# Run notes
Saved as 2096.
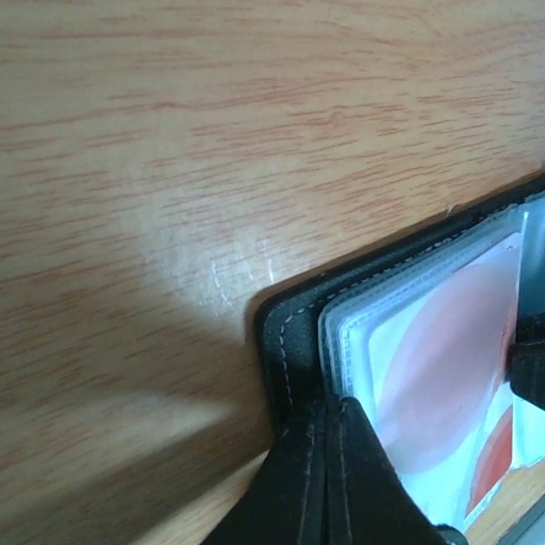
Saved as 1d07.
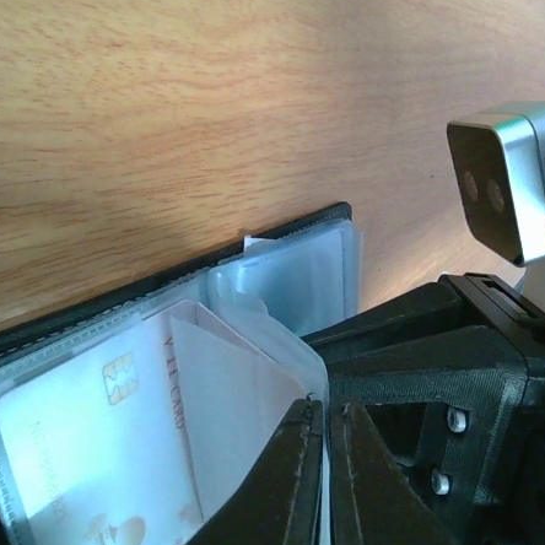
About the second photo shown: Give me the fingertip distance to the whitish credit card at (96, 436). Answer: 58 mm.
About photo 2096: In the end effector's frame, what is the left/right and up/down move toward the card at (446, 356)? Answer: Correction is 27 mm right and 3 mm up.
